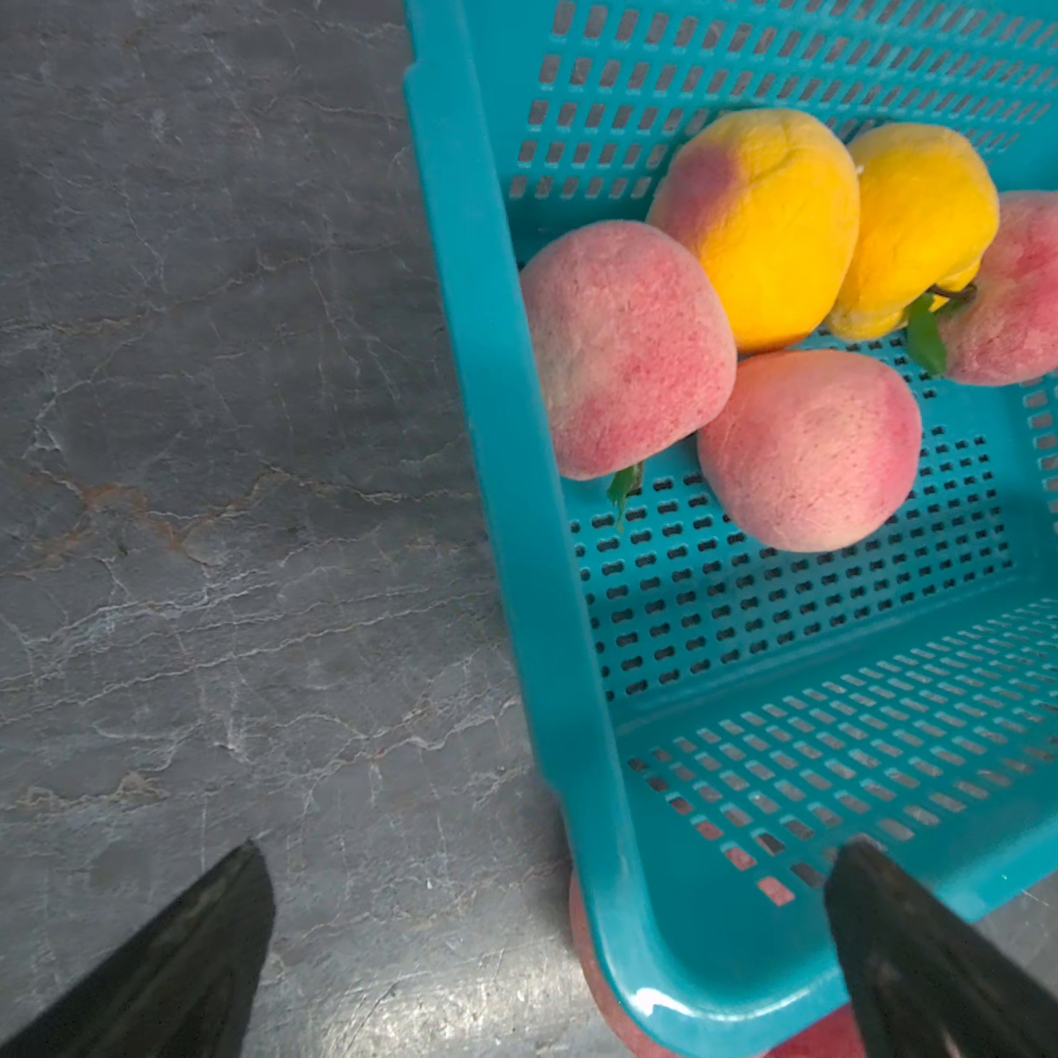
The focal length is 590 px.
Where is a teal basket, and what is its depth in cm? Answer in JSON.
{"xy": [956, 692], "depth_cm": 22.8}
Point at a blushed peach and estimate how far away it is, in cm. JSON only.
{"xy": [1026, 321], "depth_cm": 25.2}
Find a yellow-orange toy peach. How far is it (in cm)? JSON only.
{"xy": [756, 200], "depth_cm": 19.3}
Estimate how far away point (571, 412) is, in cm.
16.9
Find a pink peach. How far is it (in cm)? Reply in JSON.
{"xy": [627, 317], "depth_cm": 16.0}
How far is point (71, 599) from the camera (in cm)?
17.8
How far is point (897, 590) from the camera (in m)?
0.283
